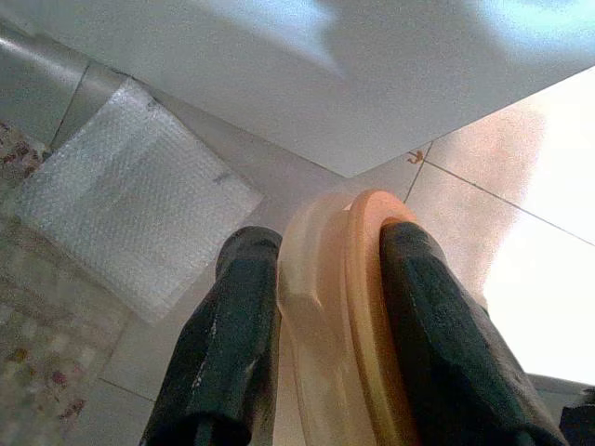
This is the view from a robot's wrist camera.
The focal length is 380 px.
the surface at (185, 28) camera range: 28.2 centimeters
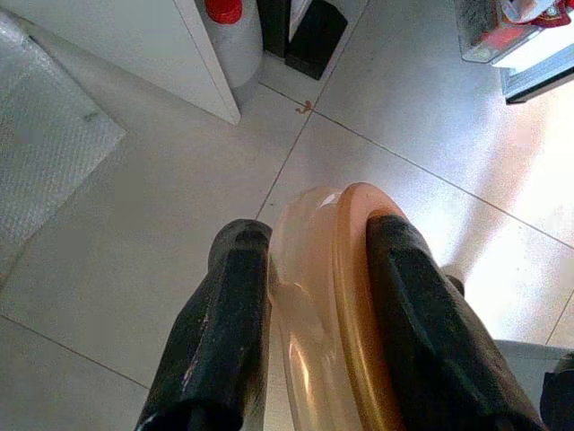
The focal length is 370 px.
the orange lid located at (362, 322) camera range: 6.3 centimeters
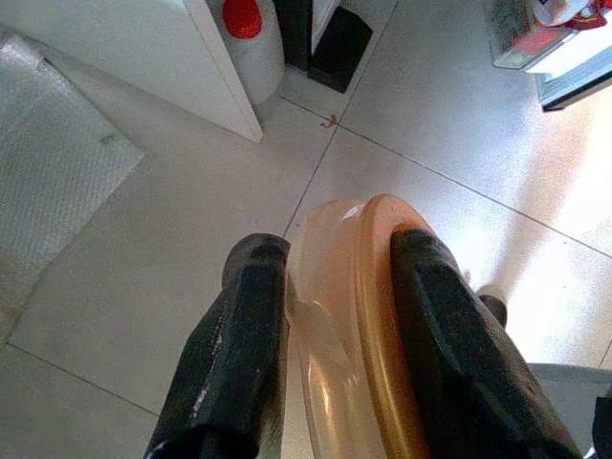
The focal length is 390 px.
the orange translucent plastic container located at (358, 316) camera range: 6.6 centimeters
